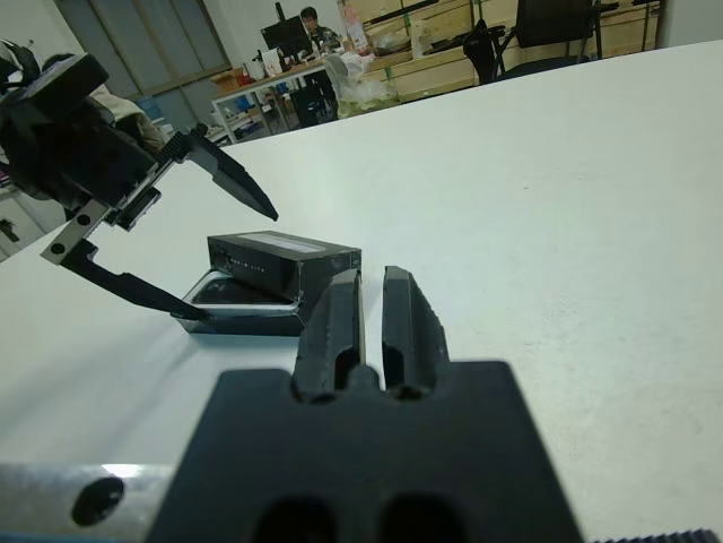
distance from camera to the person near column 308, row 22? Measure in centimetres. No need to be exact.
Depth: 323 cm.
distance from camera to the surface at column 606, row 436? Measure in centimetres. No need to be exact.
Depth: 12 cm.
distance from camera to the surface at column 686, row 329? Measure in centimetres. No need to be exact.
Depth: 14 cm.
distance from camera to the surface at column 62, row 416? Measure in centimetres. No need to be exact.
Depth: 21 cm.
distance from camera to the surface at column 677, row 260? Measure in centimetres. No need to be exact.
Depth: 17 cm.
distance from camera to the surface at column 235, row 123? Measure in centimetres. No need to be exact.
Depth: 382 cm.
